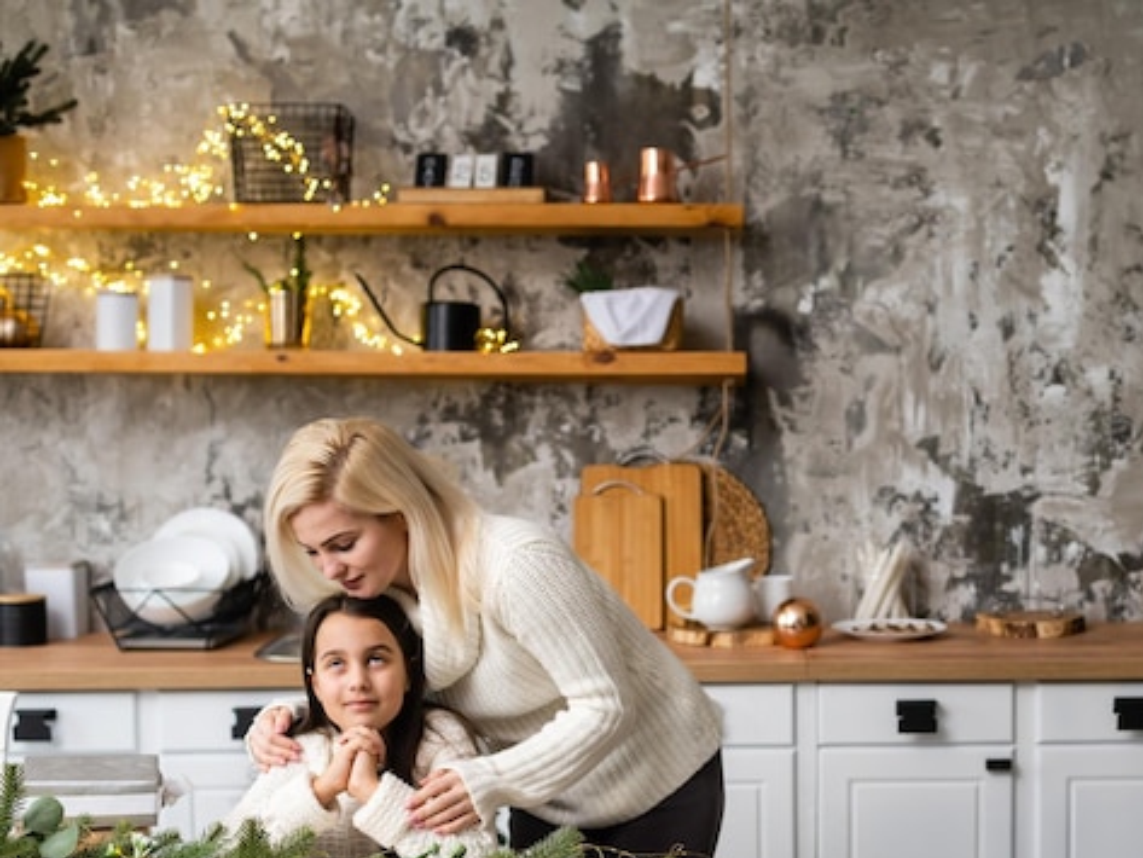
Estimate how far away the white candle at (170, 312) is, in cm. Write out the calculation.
Opposite edges: (170, 274), (170, 351)
True size ≈ 17.9 cm
Size in pixels = 351 − 274 = 77 px
Focal length ≈ 1740 px
Distance from the camera = focal length × true size / size in pixels = 1740 × 17.9 / 77 = 404.5 cm
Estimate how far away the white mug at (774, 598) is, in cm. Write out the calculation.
Opposite edges: (771, 574), (771, 621)
True size ≈ 11.2 cm
Size in pixels = 621 − 574 = 47 px
Distance from the camera = focal length × true size / size in pixels = 1740 × 11.2 / 47 = 414.6 cm
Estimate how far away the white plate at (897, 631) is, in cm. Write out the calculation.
Opposite edges: (831, 627), (948, 627)
True size ≈ 27.0 cm
Size in pixels = 948 − 831 = 117 px
Distance from the camera = focal length × true size / size in pixels = 1740 × 27.0 / 117 = 401.5 cm
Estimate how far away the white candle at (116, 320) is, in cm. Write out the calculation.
Opposite edges: (116, 290), (116, 351)
True size ≈ 14.0 cm
Size in pixels = 351 − 290 = 61 px
Distance from the camera = focal length × true size / size in pixels = 1740 × 14.0 / 61 = 399.3 cm
